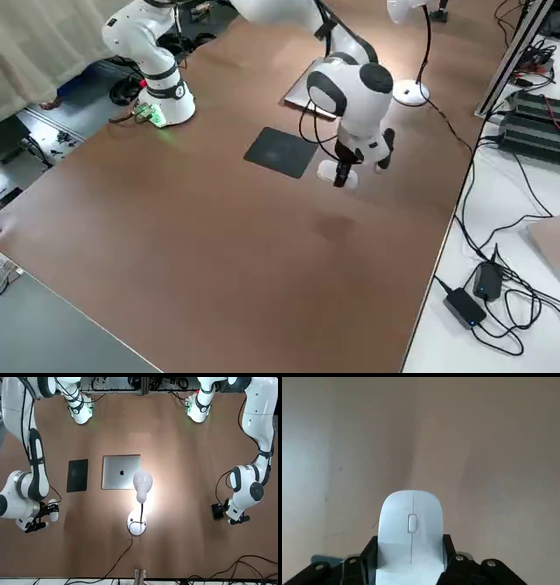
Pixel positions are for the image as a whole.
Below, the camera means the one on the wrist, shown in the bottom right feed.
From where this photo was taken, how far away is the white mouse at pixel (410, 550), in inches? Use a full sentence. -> The camera is separated from the white mouse at pixel (410, 550) by 5.5 inches.
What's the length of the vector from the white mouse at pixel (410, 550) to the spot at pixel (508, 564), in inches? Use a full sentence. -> The distance of the white mouse at pixel (410, 550) from the spot at pixel (508, 564) is about 7.7 inches.
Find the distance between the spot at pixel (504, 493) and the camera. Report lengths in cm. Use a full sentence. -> Looking through the camera, the spot at pixel (504, 493) is about 22.9 centimeters away.
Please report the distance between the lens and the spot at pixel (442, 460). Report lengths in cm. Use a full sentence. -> From the viewpoint of this photo, the spot at pixel (442, 460) is 22.7 centimeters away.
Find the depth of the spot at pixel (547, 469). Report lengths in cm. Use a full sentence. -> The spot at pixel (547, 469) has a depth from the camera of 21.6 centimeters.
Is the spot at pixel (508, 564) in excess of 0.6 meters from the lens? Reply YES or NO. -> NO
